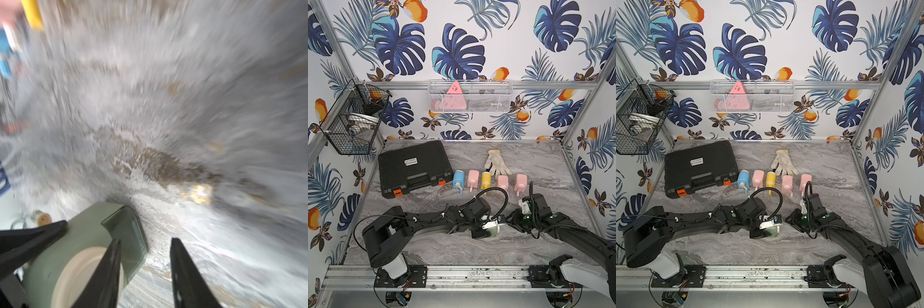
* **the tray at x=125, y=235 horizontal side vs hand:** left
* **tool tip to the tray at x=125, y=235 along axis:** 4.1 centimetres
